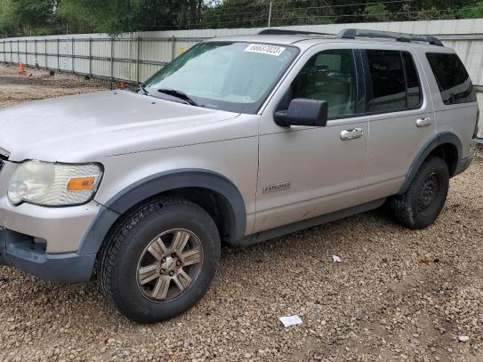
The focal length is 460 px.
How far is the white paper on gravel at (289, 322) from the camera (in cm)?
316.2
